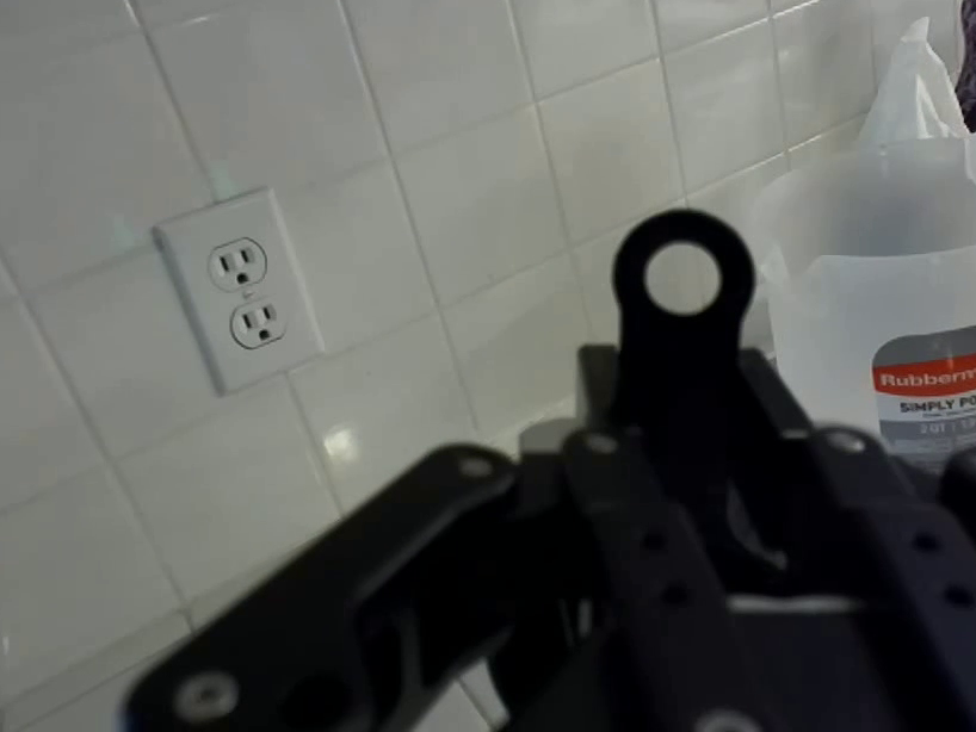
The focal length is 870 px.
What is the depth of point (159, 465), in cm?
53.2
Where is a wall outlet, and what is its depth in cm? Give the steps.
Location: (226, 247)
Endpoints: (211, 207), (271, 373)
Size in pixels = √((271 - 211)² + (373 - 207)²) = 177 px
Real size ≈ 11.1 cm
Distance = focal length · real size / size in pixels = 870 · 11.1 / 177 = 54.6 cm
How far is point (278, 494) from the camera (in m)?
0.579
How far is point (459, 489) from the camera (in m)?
0.114
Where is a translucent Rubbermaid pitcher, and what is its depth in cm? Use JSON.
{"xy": [915, 233], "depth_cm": 42.6}
